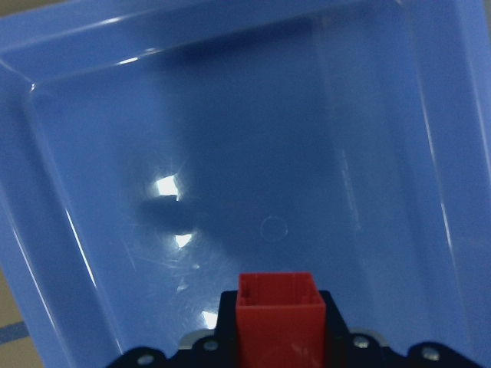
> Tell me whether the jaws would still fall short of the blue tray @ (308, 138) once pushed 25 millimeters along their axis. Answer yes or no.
yes
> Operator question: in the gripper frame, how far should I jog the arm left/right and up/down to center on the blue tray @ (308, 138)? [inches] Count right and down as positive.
[0.8, -3.1]
